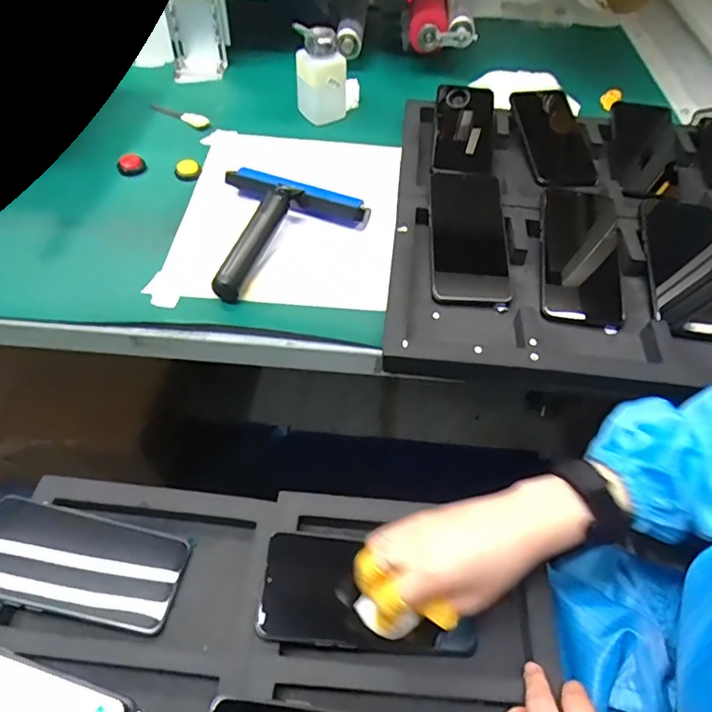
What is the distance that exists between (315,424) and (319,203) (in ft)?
2.516

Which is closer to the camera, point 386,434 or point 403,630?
point 403,630

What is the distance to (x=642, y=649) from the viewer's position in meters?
0.378

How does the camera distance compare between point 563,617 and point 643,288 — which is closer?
point 563,617

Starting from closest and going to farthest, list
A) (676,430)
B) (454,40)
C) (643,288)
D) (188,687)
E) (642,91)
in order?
(676,430) < (188,687) < (643,288) < (454,40) < (642,91)

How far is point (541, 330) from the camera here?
458mm

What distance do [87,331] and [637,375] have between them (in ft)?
1.594

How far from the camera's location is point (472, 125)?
105.9cm

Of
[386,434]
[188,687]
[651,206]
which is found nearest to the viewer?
[188,687]

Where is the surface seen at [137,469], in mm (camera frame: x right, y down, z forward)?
(-395, 205, 936)

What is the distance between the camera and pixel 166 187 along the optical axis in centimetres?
61.9

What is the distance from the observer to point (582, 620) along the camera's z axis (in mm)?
405

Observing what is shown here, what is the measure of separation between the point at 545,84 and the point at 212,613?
0.867 metres

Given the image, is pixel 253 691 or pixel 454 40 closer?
pixel 253 691

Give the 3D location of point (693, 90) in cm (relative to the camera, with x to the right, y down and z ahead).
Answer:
(56.5, -44.3, 86.5)

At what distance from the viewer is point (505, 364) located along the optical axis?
0.433m

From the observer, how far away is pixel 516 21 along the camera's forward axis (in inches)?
34.31

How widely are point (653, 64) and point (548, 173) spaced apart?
0.277m

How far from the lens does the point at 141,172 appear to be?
639 millimetres

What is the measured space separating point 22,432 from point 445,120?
3.371ft

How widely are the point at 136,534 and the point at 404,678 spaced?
0.817 ft

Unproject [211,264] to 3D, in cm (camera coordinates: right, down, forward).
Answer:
(-14.9, -9.4, 53.0)

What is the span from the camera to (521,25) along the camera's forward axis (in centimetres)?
87.0
